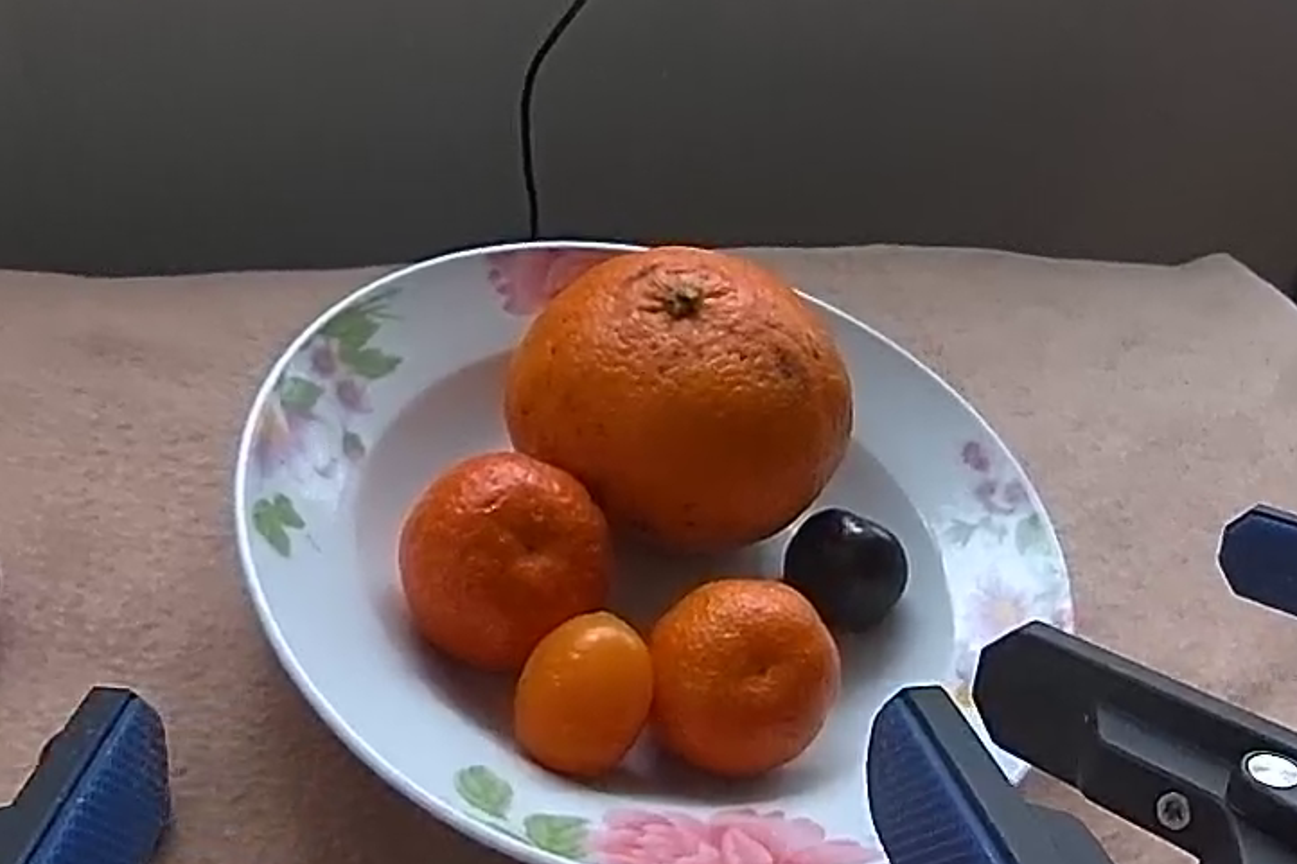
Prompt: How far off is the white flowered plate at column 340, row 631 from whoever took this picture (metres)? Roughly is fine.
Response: About 0.19 m.

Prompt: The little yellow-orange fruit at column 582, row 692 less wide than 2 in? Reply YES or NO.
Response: YES.

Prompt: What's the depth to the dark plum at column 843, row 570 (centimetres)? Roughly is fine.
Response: About 23 cm.

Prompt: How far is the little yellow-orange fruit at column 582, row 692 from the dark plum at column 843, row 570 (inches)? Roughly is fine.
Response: About 3 in.

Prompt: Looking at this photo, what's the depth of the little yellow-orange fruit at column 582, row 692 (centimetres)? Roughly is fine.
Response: About 19 cm.

